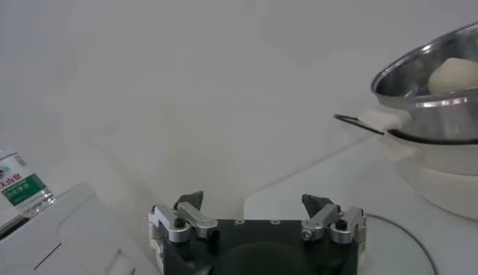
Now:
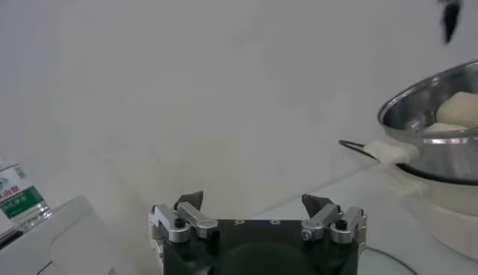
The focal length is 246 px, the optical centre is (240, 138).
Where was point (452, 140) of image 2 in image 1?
[442, 103]
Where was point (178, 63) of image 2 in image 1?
[170, 44]
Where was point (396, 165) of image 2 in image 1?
[389, 131]
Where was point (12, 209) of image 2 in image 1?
[16, 196]
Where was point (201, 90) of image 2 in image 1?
[195, 70]
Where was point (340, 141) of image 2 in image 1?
[334, 115]
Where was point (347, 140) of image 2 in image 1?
[342, 114]
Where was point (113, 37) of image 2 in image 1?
[102, 20]
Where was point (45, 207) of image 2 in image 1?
[49, 193]
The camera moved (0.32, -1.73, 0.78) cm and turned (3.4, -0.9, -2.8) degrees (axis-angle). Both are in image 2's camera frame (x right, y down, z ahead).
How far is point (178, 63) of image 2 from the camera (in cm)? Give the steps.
Same point in image 1: (170, 44)
Lens distortion: small
Corrected for the turn = (170, 44) rotated by (-3.4, 0.9, 2.8) degrees = (180, 58)
Shift in y = 58 - 63 = -5 px, too small to triangulate
Depth ~ 64.1 cm
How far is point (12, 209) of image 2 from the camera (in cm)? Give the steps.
Same point in image 1: (16, 196)
Lens distortion: small
Corrected for the turn = (16, 196) rotated by (-3.4, 0.9, 2.8) degrees = (17, 200)
Shift in y = 200 - 209 = -9 px, too small to triangulate
Depth ~ 49.6 cm
